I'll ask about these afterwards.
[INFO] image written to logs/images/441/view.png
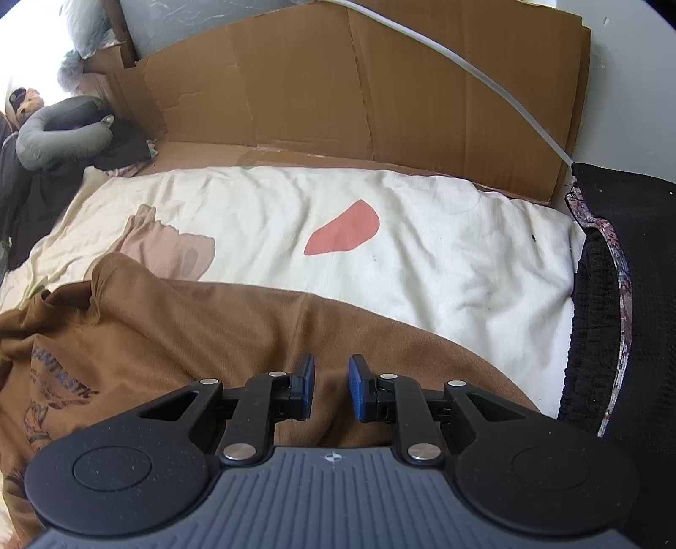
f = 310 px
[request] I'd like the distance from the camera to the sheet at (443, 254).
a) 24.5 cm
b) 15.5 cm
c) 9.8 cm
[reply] a)
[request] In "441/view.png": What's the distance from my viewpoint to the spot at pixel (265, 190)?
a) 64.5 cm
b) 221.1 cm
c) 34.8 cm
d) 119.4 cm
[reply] c)
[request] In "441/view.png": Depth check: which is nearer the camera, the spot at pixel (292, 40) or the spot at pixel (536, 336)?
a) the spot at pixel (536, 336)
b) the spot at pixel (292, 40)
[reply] a)
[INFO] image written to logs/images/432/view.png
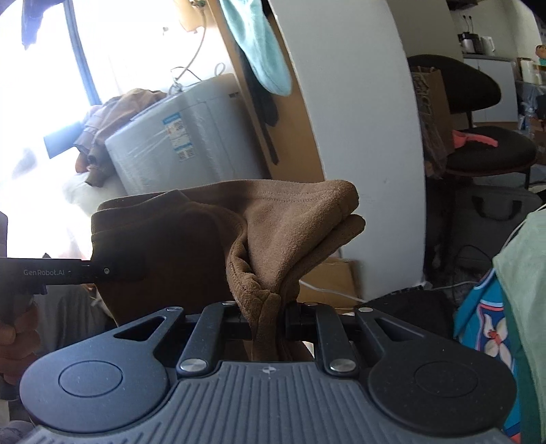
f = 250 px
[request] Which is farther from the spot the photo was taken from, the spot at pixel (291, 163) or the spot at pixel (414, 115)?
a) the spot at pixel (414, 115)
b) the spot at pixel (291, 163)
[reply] b)
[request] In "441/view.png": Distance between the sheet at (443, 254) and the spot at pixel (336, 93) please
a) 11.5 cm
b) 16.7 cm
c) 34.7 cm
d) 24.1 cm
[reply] d)
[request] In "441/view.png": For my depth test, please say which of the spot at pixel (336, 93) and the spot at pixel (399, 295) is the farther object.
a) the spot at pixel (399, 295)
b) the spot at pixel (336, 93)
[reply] b)
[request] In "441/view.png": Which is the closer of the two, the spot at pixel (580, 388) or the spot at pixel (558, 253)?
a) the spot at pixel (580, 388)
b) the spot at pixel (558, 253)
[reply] a)
